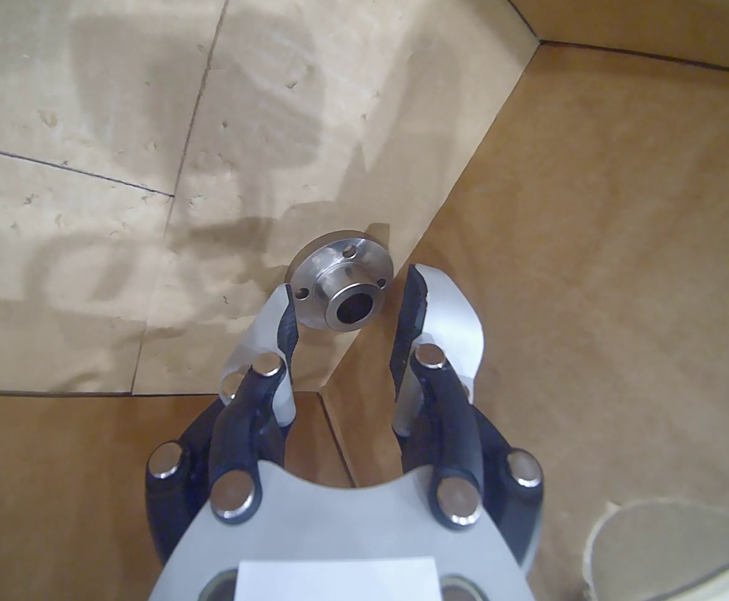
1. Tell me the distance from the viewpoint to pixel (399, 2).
0.092 m
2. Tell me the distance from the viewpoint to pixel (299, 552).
0.052 m
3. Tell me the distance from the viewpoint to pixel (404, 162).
0.128 m
